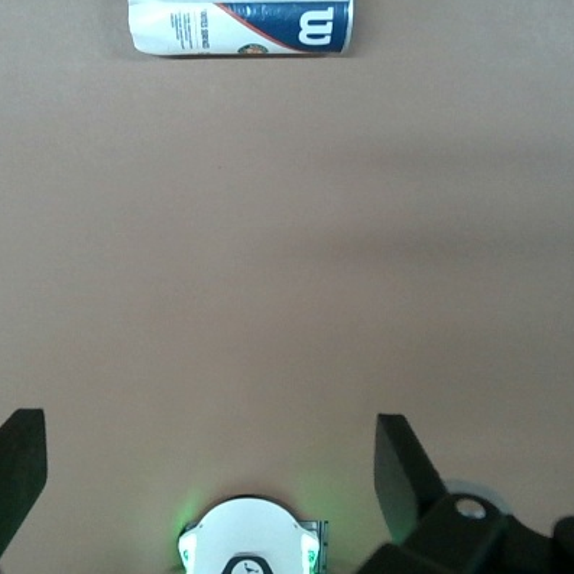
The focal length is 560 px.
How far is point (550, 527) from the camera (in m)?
0.758
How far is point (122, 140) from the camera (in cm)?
62.3
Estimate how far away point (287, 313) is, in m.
0.676
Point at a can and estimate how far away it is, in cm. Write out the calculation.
Location: (180, 13)
Endpoints: (129, 15), (351, 13)
Apparent span = sqrt((351 - 129)^2 + (15 - 13)^2) = 222 px
True span: about 20.7 cm
Depth = focal length * true span / apparent span = 560 * 20.7 / 222 = 52.2 cm
